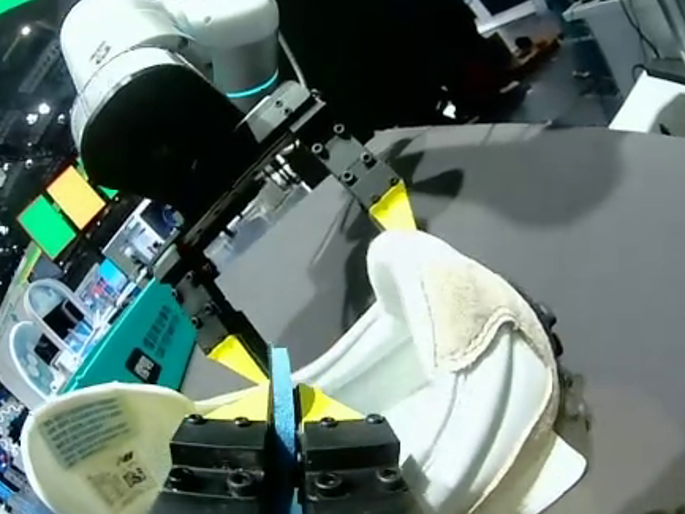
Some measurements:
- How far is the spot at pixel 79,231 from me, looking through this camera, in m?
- The spot at pixel 79,231 sits about 5.053 meters away.
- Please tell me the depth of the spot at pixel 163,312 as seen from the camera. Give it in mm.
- About 557 millimeters from the camera.
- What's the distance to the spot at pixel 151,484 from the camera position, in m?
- Around 0.099 meters.
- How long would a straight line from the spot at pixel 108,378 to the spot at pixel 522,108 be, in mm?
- About 2757 millimeters, straight-line.
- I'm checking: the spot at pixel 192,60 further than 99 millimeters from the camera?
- yep
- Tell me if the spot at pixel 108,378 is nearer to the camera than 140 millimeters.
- nope
